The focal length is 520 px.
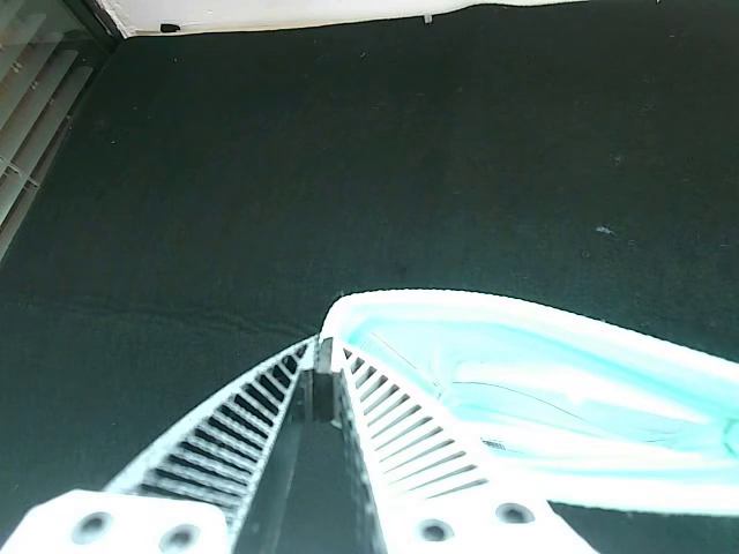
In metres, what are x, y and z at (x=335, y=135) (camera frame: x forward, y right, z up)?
(0.417, -0.027, 0.113)

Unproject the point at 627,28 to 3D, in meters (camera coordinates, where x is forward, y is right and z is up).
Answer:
(0.385, 0.190, 0.183)

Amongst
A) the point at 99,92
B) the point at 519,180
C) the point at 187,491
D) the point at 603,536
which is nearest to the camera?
the point at 187,491

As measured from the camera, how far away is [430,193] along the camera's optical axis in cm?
37.4

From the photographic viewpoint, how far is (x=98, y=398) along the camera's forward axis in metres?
0.378

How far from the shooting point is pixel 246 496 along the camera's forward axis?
0.083 metres

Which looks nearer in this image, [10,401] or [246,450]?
[246,450]

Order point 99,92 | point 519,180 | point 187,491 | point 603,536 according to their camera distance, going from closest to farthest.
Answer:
1. point 187,491
2. point 603,536
3. point 519,180
4. point 99,92

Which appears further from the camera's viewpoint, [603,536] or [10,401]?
[10,401]

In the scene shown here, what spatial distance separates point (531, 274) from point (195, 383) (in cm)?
23.8

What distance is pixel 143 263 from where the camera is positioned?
417 millimetres

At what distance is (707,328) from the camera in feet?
0.972

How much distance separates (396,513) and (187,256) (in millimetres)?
365

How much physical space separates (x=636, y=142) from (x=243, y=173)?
0.292 m

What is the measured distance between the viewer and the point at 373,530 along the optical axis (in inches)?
3.18

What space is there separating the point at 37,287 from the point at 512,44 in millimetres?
431

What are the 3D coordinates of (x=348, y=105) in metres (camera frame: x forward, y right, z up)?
(0.424, -0.018, 0.139)

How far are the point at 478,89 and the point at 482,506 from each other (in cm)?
37.1

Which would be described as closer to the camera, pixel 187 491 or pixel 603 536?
pixel 187 491

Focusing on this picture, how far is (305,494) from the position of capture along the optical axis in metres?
0.315

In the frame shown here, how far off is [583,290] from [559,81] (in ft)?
0.539

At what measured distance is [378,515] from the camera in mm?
78

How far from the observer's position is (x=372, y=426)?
100 millimetres
